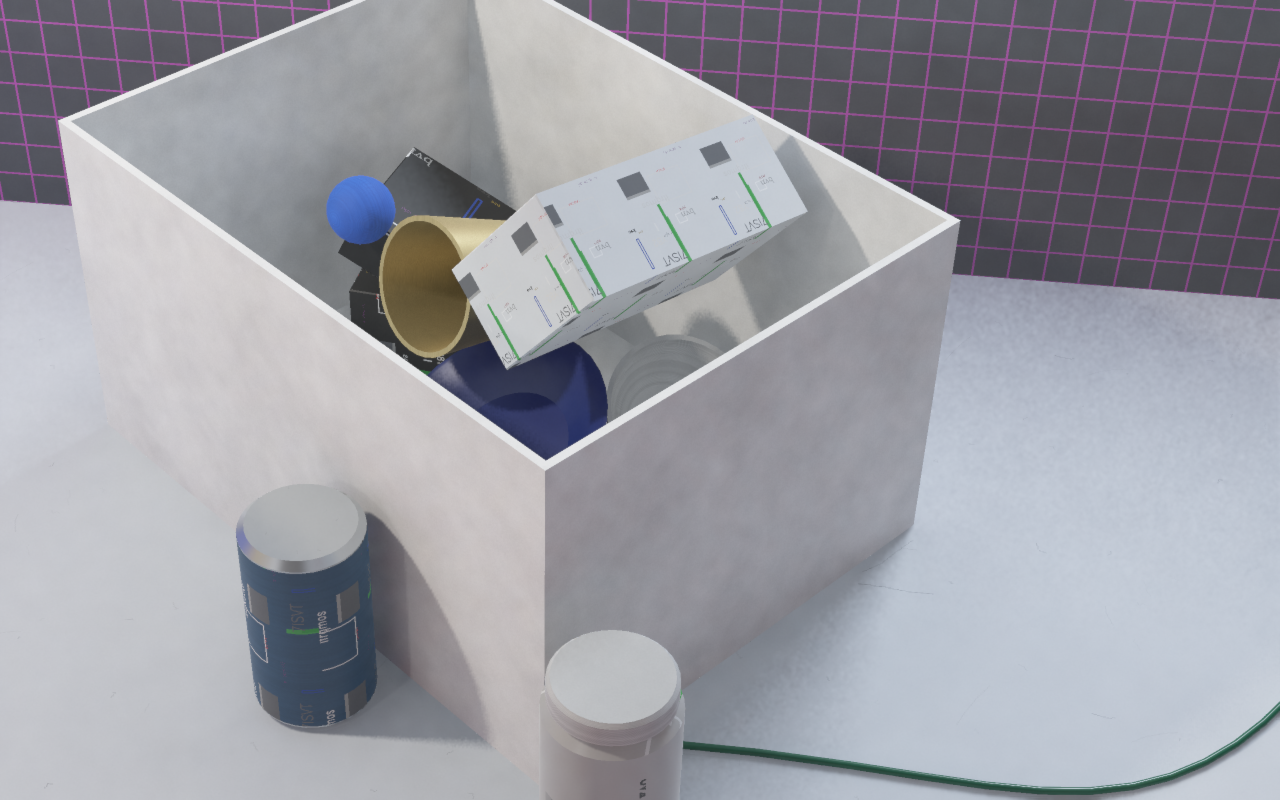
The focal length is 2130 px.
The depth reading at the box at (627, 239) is 109.6 cm.
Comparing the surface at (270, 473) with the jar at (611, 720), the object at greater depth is the surface at (270, 473).
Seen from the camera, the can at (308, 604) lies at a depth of 107.0 cm.
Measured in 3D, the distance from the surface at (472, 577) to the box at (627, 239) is 19.1 cm.
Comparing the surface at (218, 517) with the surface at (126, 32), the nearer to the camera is the surface at (218, 517).
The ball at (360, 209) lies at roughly 121.8 cm from the camera.
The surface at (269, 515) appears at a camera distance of 108.1 cm.
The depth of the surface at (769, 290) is 126.7 cm.
